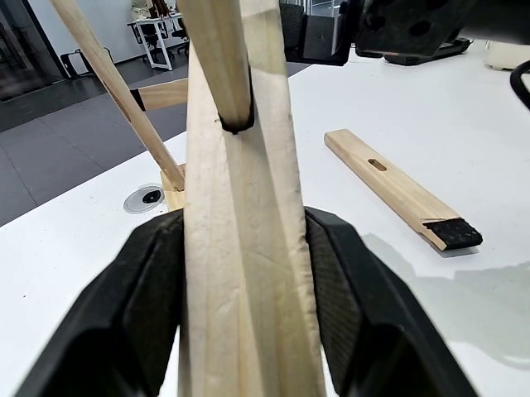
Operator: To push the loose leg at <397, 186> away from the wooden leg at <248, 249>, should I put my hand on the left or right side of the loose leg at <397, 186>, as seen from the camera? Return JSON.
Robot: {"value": "left"}
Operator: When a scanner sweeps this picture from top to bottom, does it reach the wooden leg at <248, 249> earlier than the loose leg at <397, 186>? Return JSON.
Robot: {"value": "no"}
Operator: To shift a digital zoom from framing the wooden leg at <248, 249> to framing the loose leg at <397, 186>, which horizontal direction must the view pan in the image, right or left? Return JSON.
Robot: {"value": "right"}
